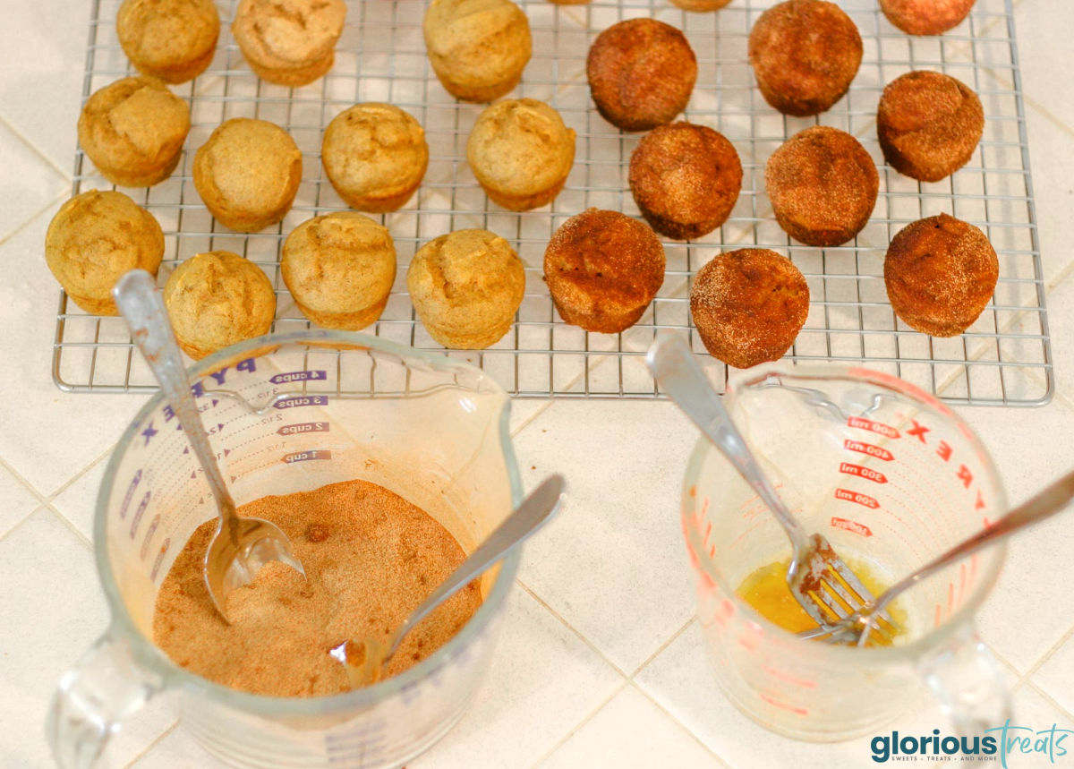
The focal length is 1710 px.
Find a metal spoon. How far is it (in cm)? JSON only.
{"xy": [170, 372], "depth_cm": 59.5}
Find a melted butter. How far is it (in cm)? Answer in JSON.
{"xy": [789, 610], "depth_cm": 67.6}
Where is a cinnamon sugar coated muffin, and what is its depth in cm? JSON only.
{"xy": [603, 269], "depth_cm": 71.7}
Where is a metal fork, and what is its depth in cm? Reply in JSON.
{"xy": [806, 551], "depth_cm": 66.4}
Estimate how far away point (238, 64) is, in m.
0.799
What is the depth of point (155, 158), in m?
0.750
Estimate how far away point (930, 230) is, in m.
0.733
